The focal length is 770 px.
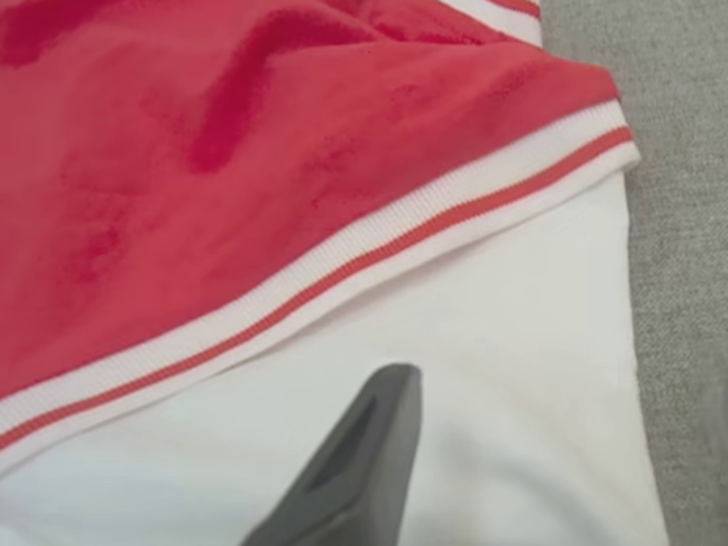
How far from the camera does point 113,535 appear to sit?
0.154 metres

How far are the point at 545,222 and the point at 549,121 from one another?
0.072ft

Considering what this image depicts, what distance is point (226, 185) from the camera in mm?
198

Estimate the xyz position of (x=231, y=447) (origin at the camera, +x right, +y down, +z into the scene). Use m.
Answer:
(-0.024, 0.033, 0.156)

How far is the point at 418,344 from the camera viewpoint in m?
0.157

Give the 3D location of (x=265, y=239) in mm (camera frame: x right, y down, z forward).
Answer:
(-20, -7, 180)

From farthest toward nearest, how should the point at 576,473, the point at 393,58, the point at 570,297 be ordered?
the point at 393,58 > the point at 570,297 > the point at 576,473

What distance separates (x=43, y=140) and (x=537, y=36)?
12.8cm

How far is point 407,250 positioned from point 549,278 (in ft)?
0.099

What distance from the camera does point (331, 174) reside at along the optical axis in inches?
7.04

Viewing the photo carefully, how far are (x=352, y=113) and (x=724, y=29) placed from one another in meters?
0.105

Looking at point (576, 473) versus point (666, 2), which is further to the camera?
point (666, 2)

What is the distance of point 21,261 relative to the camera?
0.653 ft

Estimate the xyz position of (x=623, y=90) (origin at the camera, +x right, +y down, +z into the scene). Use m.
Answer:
(0.065, -0.048, 0.194)

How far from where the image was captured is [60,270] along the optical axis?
19.6cm

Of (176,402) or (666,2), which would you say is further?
(666,2)

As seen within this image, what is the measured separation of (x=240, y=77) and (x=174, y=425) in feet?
0.294

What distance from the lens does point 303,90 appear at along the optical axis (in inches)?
7.71

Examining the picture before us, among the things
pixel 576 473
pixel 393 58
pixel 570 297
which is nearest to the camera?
pixel 576 473

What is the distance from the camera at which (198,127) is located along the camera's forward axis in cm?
20.9

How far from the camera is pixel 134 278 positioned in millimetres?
191

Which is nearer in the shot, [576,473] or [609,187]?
[576,473]
